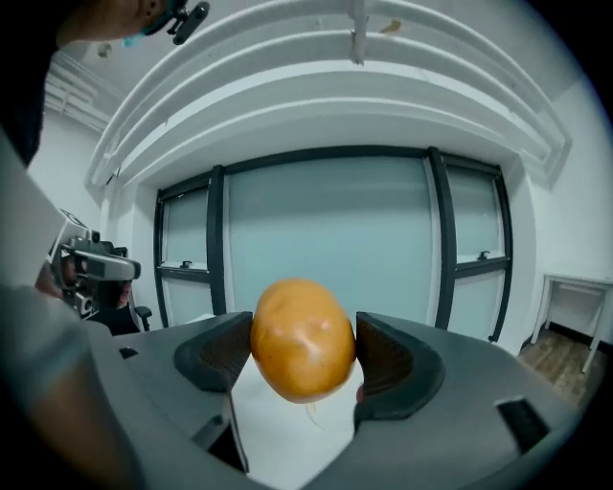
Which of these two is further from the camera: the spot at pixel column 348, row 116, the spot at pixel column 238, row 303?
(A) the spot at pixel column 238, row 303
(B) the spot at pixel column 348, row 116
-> A
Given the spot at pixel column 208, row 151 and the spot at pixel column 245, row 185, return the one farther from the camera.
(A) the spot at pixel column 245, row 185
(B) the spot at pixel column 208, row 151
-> A
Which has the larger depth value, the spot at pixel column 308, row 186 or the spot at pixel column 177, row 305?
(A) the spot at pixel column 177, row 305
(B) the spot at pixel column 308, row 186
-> A
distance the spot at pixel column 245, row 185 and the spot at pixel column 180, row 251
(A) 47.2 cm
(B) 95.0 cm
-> B
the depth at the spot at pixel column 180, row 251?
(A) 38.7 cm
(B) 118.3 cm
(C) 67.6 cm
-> B
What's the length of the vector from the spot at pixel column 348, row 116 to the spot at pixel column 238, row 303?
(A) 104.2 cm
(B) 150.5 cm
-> B
